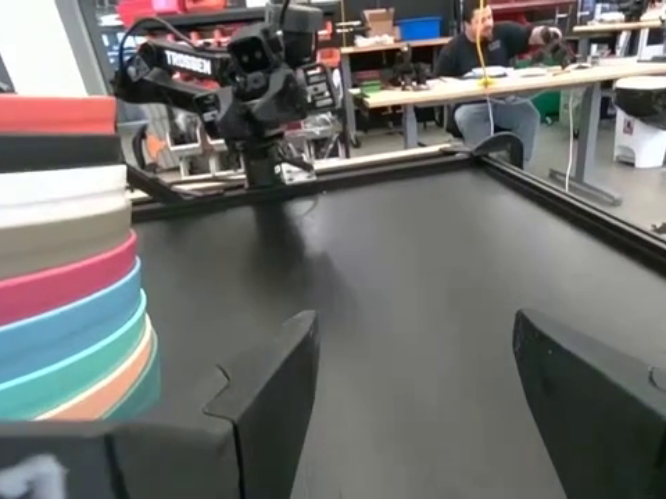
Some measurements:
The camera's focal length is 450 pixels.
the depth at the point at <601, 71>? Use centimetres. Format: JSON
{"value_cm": 255.6}
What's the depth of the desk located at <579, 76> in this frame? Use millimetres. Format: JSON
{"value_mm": 2427}
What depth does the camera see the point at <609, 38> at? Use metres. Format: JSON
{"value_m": 3.670}
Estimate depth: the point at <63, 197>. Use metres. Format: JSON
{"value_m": 0.199}
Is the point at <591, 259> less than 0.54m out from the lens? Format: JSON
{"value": true}
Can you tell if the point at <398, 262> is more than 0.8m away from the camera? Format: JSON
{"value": false}
